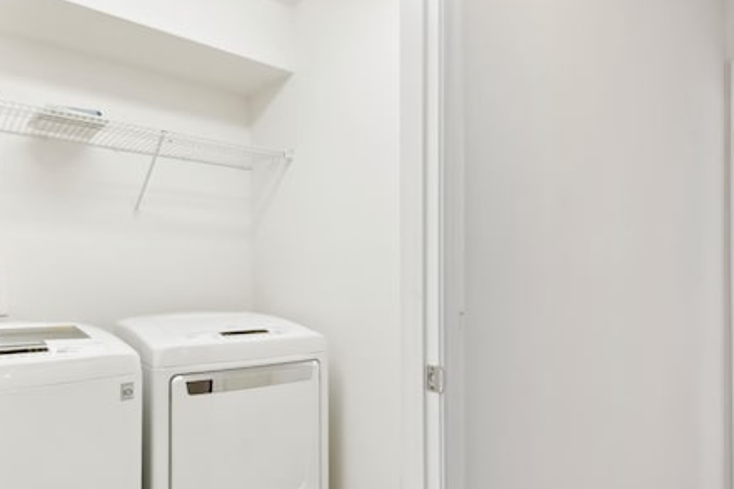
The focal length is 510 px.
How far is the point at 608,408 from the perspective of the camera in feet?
5.02

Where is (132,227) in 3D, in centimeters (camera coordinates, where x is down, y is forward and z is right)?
(-7, 225, -106)

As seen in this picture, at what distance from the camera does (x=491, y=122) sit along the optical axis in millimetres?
1206

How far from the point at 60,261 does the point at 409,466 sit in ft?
5.61

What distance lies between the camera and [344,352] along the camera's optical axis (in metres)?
2.04

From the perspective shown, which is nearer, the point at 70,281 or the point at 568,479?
the point at 568,479

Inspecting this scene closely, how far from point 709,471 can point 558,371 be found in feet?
4.10

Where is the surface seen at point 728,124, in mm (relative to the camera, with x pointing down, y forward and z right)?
(-516, 2265, 1557)

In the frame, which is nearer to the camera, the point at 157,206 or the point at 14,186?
the point at 14,186

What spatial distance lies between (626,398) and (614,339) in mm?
205

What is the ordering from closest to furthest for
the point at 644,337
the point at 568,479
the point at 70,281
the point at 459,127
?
the point at 459,127, the point at 568,479, the point at 644,337, the point at 70,281

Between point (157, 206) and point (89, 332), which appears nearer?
point (89, 332)

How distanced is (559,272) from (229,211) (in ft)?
5.54

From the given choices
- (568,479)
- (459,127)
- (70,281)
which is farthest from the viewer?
(70,281)

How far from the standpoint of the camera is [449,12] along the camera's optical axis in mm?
1117

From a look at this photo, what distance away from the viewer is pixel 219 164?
2.48 m

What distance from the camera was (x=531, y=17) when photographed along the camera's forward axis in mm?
1313

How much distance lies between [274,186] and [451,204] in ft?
4.89

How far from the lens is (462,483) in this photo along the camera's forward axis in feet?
3.60

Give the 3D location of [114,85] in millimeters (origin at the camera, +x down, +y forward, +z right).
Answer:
(-696, 2220, -1115)

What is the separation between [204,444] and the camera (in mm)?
1617

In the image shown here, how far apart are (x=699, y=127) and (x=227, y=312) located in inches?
84.7

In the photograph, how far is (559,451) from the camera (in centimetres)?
136
